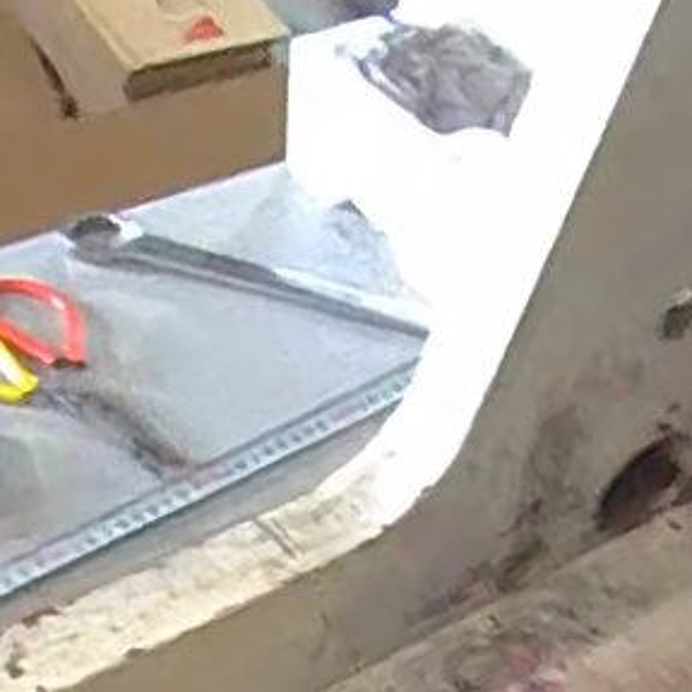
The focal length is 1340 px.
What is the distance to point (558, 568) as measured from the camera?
0.873 meters

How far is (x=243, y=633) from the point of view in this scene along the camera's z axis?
727 mm

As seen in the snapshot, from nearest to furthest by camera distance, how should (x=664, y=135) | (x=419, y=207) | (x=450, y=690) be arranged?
(x=664, y=135)
(x=450, y=690)
(x=419, y=207)

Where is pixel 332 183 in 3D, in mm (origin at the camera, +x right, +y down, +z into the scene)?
(-9, -114, 960)

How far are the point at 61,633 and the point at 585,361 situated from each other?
32.4 centimetres

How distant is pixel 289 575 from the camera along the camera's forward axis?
2.403 ft

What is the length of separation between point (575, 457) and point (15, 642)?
351 mm

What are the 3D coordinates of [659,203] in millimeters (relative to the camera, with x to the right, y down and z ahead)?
(163, -74, 697)

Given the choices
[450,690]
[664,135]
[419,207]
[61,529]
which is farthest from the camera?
[419,207]

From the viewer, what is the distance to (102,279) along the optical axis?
0.919 metres

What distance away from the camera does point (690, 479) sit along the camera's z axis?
0.940 meters

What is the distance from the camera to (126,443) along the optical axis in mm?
787

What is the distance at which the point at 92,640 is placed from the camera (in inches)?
27.22

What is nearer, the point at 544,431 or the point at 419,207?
the point at 544,431

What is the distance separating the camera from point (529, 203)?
86.5cm

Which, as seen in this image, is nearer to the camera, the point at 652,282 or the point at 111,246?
the point at 652,282

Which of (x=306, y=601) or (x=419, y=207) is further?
(x=419, y=207)

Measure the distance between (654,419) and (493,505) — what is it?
0.423ft

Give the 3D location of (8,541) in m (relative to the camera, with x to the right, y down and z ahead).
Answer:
(-0.184, 0.107, 0.734)

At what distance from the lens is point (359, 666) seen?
820 millimetres

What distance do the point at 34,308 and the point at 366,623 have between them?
0.950ft

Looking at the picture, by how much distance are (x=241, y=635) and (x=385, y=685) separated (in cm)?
12.8

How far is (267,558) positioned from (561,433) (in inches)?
7.68
